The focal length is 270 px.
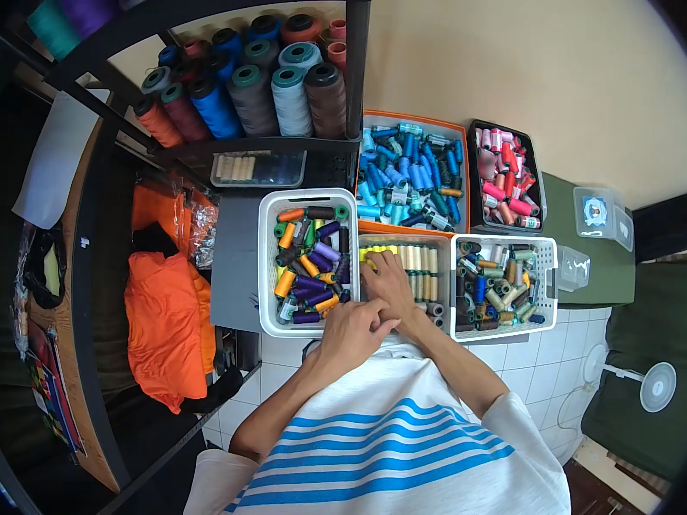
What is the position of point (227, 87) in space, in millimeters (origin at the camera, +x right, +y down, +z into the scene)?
(-124, -185, 223)

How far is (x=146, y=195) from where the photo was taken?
0.601 metres

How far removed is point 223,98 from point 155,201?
21.12 inches

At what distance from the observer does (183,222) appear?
25.30 inches

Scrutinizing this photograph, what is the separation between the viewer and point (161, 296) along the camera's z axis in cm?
62.0

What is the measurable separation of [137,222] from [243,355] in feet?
2.950

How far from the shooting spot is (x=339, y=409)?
31.7cm

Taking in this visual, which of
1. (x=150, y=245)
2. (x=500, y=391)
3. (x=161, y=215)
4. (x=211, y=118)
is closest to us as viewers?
(x=211, y=118)

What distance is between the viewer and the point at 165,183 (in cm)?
62.2

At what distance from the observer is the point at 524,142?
49.3cm

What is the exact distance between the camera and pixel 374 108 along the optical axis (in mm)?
480

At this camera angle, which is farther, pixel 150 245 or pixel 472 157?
pixel 150 245

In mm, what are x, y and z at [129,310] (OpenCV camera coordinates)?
(-668, 166, 614)

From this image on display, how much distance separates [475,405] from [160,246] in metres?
0.913

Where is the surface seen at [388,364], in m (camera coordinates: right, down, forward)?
(0.070, 0.164, 0.381)

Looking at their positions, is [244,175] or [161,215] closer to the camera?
[244,175]

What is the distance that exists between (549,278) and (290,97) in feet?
2.096

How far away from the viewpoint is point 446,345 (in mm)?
420

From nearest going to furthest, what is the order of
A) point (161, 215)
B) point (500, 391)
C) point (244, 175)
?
1. point (500, 391)
2. point (244, 175)
3. point (161, 215)

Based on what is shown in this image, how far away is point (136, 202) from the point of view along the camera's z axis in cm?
61.0

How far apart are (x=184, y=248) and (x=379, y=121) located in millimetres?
631

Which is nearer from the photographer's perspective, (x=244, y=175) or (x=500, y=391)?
(x=500, y=391)

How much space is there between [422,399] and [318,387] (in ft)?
0.495
